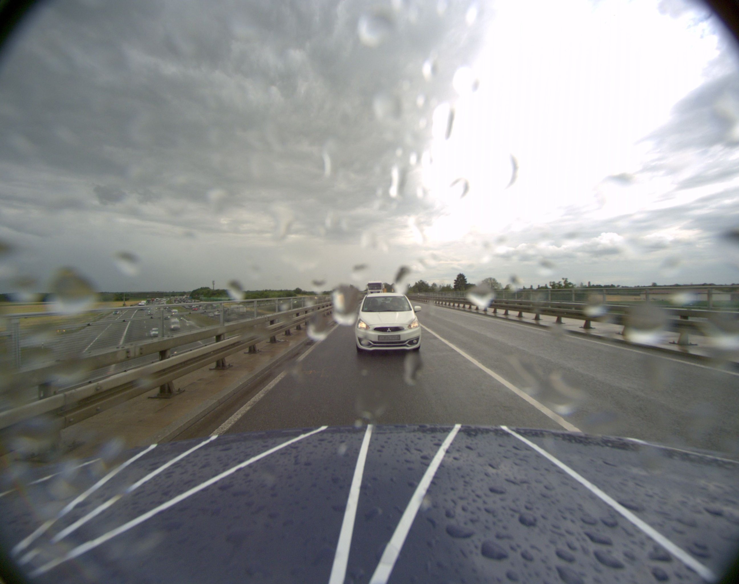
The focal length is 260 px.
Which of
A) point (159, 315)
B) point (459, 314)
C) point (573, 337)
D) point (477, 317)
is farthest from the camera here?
point (459, 314)

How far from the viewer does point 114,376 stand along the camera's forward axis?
9.67 ft

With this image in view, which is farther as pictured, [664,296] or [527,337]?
[664,296]

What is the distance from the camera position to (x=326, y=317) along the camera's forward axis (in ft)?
52.0

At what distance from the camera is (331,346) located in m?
7.96

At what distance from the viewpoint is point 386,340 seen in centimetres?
640

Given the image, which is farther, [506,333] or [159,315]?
[506,333]

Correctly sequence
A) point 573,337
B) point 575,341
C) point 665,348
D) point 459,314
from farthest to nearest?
1. point 459,314
2. point 573,337
3. point 575,341
4. point 665,348

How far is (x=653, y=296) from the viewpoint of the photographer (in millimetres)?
9560

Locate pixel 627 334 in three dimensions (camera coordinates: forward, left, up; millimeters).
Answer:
(7326, -7257, -1106)

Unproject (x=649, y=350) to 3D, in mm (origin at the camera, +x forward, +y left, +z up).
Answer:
(6220, -6665, -1331)

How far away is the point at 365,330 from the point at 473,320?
344 inches

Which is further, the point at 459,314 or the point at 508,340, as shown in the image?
the point at 459,314

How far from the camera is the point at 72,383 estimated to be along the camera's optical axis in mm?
2551

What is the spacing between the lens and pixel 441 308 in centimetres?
2260

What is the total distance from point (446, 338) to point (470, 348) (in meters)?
1.49

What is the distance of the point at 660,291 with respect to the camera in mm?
9306

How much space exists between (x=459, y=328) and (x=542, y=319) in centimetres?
486

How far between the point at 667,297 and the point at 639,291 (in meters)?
0.94

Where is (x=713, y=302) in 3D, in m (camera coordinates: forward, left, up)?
(7.94, -10.48, -0.24)

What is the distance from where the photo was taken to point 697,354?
5.68m

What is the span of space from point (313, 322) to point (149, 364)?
961 centimetres

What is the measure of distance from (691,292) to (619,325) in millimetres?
3815
